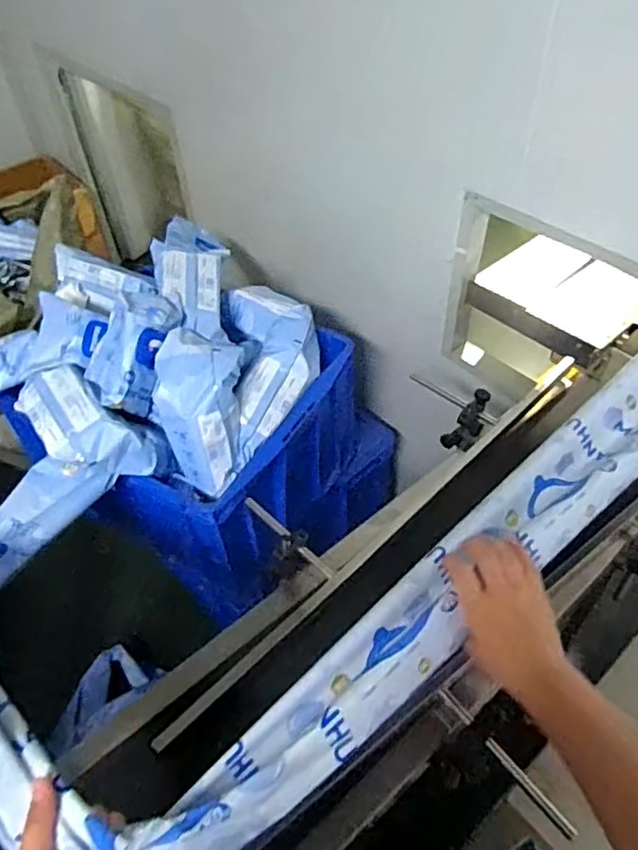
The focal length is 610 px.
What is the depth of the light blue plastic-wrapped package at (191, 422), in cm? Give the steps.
Opposite edges: (202, 337), (192, 487)
Actual span ~ 25.5 cm
Apparent span = sqrt((202 - 192)**2 + (487 - 337)**2) = 150 px
Distance from the camera = focal length * actual span / apparent span = 610 * 25.5 / 150 = 103.7 cm
